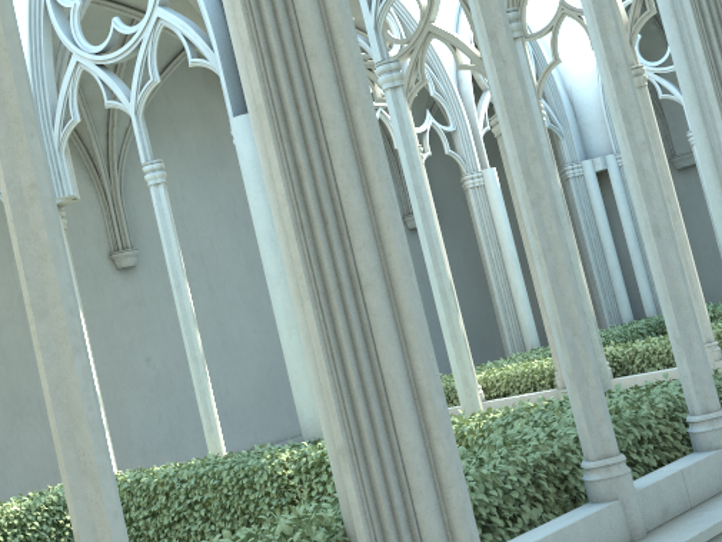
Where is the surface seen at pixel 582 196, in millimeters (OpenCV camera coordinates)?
(4168, -1412, 24165)

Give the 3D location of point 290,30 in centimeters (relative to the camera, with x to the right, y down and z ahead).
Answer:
(-31, -107, 560)

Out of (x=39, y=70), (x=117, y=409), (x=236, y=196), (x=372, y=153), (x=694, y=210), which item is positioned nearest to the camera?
(x=372, y=153)

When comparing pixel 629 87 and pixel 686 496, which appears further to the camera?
pixel 629 87

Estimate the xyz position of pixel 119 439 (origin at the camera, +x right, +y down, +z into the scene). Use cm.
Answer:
(-386, 269, 2016)

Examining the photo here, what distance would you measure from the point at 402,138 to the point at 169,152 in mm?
11767

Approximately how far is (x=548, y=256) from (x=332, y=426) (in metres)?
2.01

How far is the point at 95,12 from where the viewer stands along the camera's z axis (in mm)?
19425

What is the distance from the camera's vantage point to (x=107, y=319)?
20481 millimetres

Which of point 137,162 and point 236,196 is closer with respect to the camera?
point 137,162

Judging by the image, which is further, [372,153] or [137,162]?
[137,162]

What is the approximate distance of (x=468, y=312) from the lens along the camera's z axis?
2789cm

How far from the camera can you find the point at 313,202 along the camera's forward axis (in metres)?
5.51

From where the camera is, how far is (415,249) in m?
27.0

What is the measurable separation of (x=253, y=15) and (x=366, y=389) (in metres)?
1.72

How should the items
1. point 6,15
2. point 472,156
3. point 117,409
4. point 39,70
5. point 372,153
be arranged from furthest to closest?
point 472,156 > point 117,409 > point 39,70 > point 372,153 > point 6,15

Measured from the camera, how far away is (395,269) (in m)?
5.54

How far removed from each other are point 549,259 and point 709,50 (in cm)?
297

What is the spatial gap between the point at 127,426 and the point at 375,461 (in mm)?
15455

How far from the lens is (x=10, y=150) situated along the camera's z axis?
4.45 meters

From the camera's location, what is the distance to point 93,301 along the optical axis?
2035 cm

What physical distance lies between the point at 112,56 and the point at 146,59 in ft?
1.64

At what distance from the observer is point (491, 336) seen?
1116 inches
